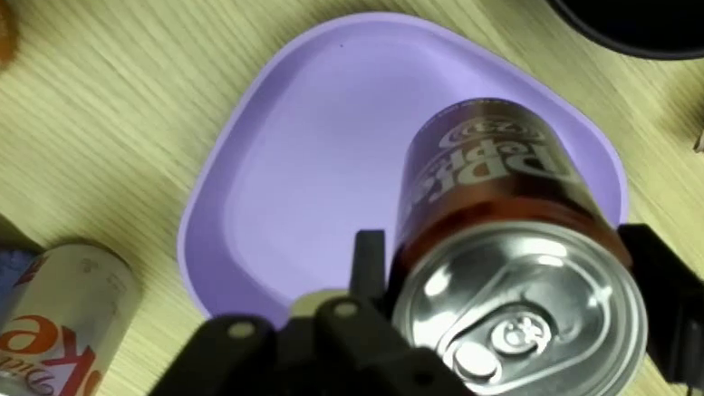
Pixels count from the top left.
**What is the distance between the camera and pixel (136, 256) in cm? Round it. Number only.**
34

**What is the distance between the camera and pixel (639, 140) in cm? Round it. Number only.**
31

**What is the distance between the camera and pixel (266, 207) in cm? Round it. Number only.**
32

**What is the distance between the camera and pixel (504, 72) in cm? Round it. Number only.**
28

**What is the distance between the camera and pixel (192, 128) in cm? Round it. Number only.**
31

